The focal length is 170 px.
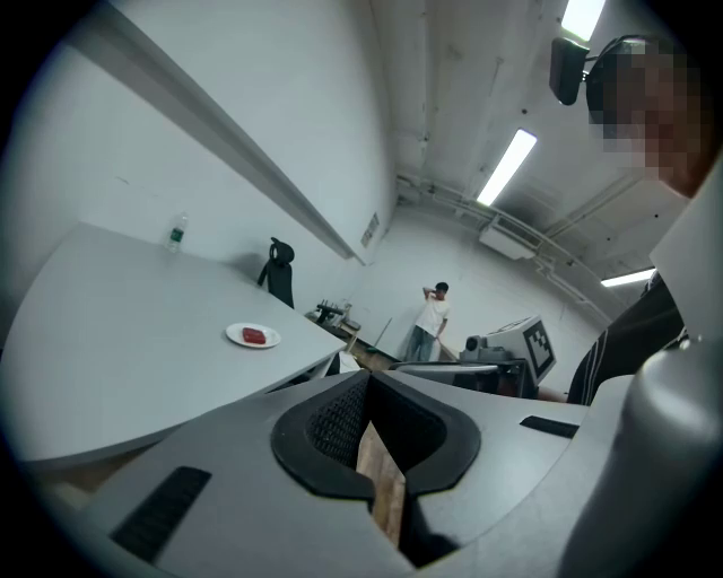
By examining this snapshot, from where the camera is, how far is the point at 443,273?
9.335ft

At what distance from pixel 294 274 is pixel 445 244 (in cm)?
259.2

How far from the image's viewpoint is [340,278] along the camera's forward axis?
104.41 inches

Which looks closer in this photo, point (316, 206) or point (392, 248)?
point (316, 206)

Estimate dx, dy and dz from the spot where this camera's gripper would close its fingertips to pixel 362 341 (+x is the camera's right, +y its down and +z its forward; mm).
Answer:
(-63, 907, 2962)

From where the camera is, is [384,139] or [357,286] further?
[357,286]

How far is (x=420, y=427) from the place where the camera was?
0.206ft

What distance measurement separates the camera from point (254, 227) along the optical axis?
3.295 feet

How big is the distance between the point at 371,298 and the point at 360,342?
0.842 meters

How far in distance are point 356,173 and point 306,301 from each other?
61.81 inches

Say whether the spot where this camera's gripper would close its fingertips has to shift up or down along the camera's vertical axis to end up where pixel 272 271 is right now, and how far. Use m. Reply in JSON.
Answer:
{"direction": "up", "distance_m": 0.160}

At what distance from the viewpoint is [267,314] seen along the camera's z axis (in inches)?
24.17

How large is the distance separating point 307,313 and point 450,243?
8.765 feet

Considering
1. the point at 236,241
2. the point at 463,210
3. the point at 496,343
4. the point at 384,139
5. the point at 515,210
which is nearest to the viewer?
the point at 496,343

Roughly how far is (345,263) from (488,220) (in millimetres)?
2436

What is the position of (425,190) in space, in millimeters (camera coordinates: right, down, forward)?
(959, -1590, 2409)

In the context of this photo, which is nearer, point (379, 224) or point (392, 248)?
point (379, 224)

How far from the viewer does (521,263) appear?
2.536 metres

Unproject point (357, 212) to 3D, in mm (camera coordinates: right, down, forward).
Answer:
(-89, -911, 1908)

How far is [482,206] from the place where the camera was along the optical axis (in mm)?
2182

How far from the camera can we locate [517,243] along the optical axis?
6.912 ft

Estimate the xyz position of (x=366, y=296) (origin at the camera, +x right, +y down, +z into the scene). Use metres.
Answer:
(0.028, 0.122, 3.108)

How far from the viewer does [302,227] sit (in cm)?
142.5

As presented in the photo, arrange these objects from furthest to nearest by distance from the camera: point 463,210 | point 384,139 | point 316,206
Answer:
point 463,210 > point 384,139 > point 316,206

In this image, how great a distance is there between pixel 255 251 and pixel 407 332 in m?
2.595

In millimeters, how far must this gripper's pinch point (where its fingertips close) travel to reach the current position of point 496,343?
145

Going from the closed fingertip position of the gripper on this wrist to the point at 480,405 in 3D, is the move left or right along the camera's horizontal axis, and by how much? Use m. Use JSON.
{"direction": "right", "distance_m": 0.041}
